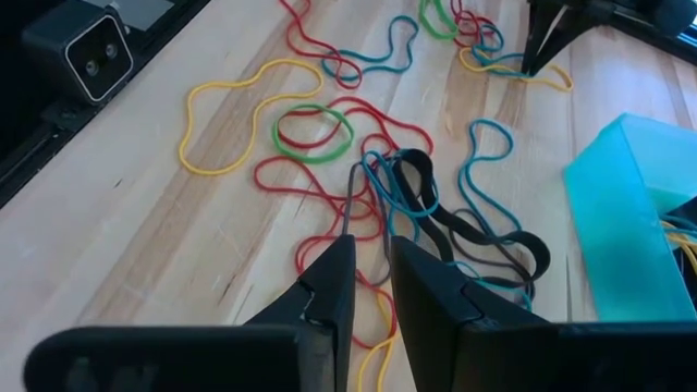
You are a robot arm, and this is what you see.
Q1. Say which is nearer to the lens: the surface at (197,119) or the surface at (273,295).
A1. surface at (273,295)

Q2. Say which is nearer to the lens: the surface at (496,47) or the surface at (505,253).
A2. surface at (505,253)

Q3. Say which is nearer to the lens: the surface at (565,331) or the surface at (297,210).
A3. surface at (565,331)

